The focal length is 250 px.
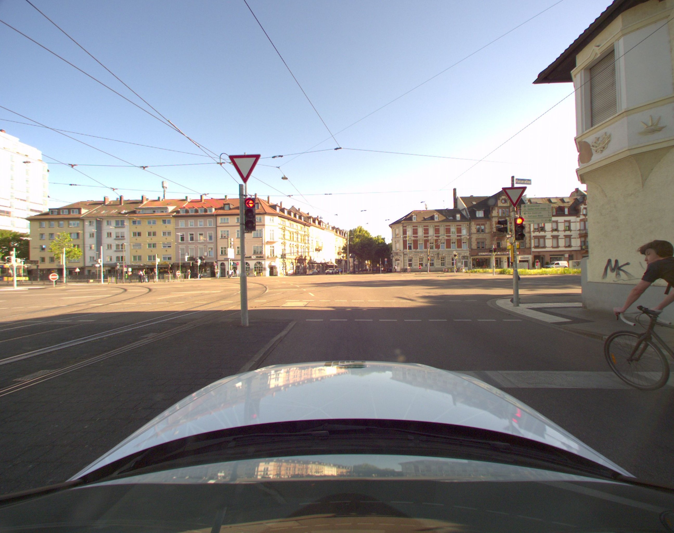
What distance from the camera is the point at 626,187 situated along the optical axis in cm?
646

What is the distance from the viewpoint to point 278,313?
780cm

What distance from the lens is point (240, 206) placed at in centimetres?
631

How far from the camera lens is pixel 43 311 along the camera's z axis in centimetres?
938

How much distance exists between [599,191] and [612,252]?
5.77ft

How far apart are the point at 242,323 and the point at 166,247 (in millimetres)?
64852

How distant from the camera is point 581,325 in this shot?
6034 mm

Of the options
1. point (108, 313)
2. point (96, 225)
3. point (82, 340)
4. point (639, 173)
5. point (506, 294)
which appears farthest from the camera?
point (96, 225)

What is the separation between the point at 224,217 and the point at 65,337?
5834cm

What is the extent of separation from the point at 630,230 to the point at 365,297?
335 inches

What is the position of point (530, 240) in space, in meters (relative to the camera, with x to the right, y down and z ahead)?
(42.60, -5.54, 56.98)

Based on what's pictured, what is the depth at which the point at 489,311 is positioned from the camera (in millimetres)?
8131

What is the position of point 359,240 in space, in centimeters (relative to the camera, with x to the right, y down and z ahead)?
(484, -642, 6816)

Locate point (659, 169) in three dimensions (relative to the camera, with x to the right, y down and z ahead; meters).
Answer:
(7.32, -2.17, 5.80)

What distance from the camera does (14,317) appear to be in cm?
818

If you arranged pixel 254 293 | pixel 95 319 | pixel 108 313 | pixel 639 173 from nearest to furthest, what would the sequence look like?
pixel 639 173
pixel 95 319
pixel 108 313
pixel 254 293

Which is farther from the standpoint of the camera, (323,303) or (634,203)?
(323,303)

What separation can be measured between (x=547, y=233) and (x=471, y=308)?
6438 centimetres

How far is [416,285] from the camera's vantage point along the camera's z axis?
18.2 m

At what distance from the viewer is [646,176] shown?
6.05 m

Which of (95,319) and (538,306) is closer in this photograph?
(95,319)

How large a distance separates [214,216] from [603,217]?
6367 centimetres

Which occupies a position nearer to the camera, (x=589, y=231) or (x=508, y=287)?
(x=589, y=231)
